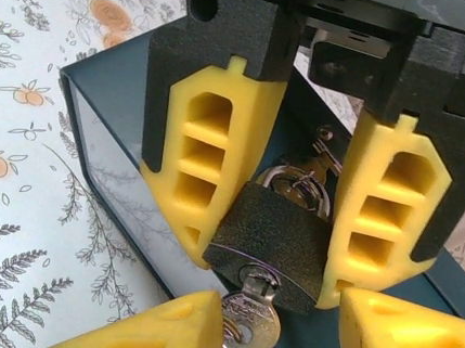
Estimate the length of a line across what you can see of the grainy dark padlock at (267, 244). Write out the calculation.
Real span: about 3.0 cm
Edge pixels: (222, 221), (323, 274)
Apparent span = sqrt((323 - 222)^2 + (274 - 221)^2) = 114 px
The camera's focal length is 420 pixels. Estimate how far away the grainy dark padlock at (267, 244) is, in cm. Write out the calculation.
Depth = focal length * real span / apparent span = 420 * 3.0 / 114 = 11.1 cm
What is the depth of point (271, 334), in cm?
10.7
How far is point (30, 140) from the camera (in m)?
0.245
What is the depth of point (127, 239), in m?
0.250
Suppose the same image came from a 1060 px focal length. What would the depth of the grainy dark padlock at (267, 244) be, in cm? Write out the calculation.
Depth = focal length * real span / apparent span = 1060 * 3.0 / 114 = 27.9 cm
